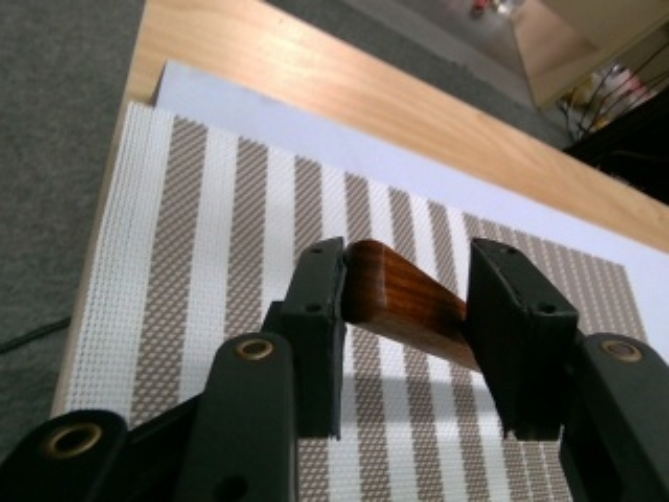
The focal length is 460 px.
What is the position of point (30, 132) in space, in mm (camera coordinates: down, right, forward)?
(-202, -517, 810)

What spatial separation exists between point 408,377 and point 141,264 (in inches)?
3.88

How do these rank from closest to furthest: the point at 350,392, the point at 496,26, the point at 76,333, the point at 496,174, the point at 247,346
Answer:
the point at 247,346 < the point at 76,333 < the point at 350,392 < the point at 496,174 < the point at 496,26

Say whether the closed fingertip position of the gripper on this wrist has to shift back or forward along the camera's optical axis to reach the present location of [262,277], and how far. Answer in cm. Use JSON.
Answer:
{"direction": "forward", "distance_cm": 4.0}

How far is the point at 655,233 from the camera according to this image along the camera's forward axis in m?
0.395

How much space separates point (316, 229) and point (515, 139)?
0.220 m

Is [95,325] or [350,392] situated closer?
[95,325]

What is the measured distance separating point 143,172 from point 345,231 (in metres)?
0.074

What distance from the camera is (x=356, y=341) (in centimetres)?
16.1

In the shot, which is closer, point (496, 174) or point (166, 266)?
point (166, 266)

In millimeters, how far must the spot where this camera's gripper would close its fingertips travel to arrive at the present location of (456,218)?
115

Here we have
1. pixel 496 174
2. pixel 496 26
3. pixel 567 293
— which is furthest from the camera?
pixel 496 26

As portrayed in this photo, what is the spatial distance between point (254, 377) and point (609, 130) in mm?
1762

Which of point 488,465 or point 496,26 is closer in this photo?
point 488,465

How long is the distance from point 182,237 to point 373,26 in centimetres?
156.3

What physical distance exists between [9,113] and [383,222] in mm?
867

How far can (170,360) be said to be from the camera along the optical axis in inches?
5.07

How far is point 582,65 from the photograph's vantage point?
1764 mm

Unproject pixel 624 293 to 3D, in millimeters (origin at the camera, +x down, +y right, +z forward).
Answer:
(27, 185, 276)

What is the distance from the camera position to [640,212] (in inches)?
15.59

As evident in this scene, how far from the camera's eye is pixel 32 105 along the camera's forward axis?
82.9 centimetres

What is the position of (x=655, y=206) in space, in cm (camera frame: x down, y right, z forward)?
(-4.4, 31.4, 42.0)

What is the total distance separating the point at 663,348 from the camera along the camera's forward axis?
0.906ft

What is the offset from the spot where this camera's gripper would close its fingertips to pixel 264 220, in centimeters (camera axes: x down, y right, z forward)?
(-1.8, -4.2, 4.9)

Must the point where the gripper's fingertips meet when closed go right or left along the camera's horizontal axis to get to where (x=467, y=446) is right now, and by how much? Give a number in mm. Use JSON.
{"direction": "right", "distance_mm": 32}

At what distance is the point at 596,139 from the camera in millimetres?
1516

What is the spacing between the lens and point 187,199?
150 millimetres
